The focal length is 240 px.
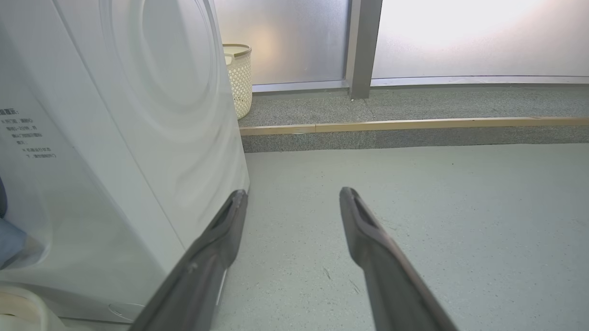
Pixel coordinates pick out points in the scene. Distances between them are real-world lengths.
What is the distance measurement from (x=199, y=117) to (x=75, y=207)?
251 millimetres

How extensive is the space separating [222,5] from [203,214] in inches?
35.86

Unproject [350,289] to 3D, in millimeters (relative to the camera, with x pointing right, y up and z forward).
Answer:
(131, -292, 554)

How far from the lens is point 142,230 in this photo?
291 mm

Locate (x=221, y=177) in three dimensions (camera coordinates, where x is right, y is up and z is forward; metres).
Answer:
(-0.179, -0.029, 0.570)

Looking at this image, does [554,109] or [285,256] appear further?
[554,109]

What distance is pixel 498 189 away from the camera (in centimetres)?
81.4

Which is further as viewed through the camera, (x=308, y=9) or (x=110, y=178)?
(x=308, y=9)

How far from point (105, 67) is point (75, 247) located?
0.232m

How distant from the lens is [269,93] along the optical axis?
3.708 ft

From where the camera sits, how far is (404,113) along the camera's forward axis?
3.340 ft

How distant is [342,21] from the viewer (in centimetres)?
99.6

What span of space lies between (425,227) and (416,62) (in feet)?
2.633

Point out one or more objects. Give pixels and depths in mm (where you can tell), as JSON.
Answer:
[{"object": "frosted glass wall", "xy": [466, 33]}, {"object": "cream perforated plastic hamper", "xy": [238, 77], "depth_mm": 881}]

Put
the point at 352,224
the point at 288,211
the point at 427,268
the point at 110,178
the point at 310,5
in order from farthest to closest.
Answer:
the point at 310,5 → the point at 288,211 → the point at 427,268 → the point at 110,178 → the point at 352,224

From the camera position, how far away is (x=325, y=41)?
3.438 ft

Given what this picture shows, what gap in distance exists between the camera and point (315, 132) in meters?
1.006

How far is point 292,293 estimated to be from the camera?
548 millimetres
